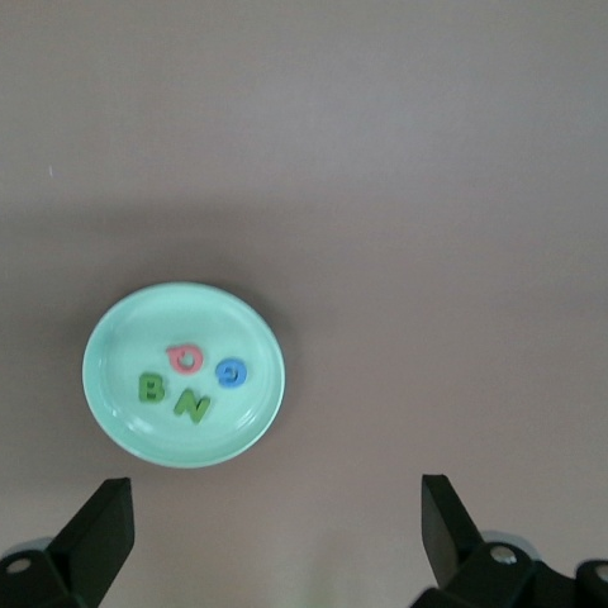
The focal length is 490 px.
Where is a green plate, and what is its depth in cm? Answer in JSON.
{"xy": [184, 366], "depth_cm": 50.6}
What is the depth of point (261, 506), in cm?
56.6
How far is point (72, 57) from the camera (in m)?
0.42
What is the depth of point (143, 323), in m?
0.49
